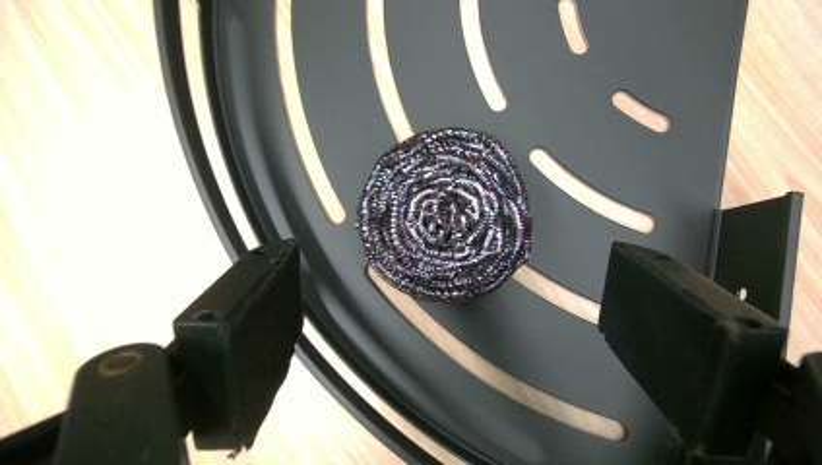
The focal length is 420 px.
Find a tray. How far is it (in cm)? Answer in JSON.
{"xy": [619, 59], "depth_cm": 17.1}
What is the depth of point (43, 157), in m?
0.187
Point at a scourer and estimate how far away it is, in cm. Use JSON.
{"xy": [444, 227], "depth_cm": 13.4}
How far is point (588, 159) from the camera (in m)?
0.170
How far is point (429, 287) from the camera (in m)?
0.136
